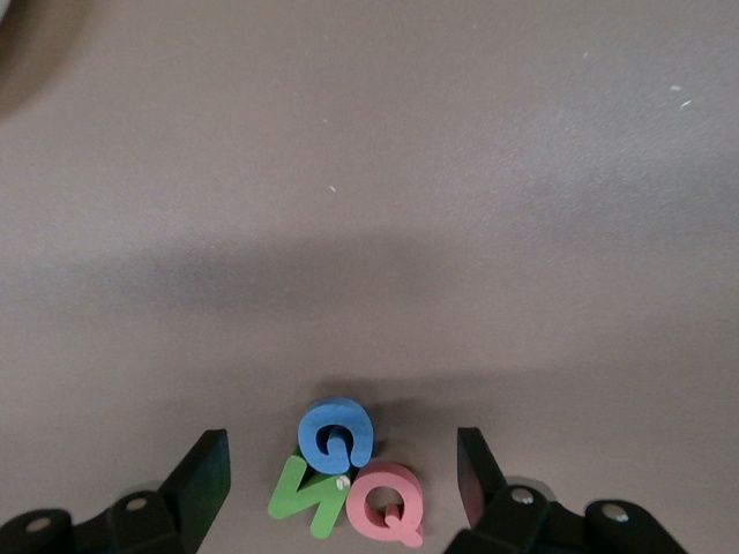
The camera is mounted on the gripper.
the depth at the surface at x=246, y=124 (cm)? Tell me briefly.
=> 18.2 cm from the camera.
the depth at the surface at x=532, y=73 (cm)? Tell me briefly.
=> 17.0 cm from the camera.
the depth at the surface at x=296, y=80 (cm)? Tell me briefly.
=> 17.8 cm from the camera.
the depth at the surface at x=323, y=236 (cm)? Tell me briefly.
=> 18.5 cm from the camera.
the depth at the surface at x=305, y=136 (cm)? Tell me briefly.
=> 18.1 cm from the camera.
the depth at the surface at x=36, y=287 (cm)? Tell me briefly.
=> 20.0 cm from the camera.
Let me check the distance from the surface at x=296, y=80 to the surface at x=305, y=136. Answer in cm. Tell me briefly.
=> About 2.2 cm, straight-line.
From where this photo was taken, how far away is the surface at x=650, y=368 (cm)? Tell me briefly.
=> The surface at x=650, y=368 sits about 17.9 cm away.
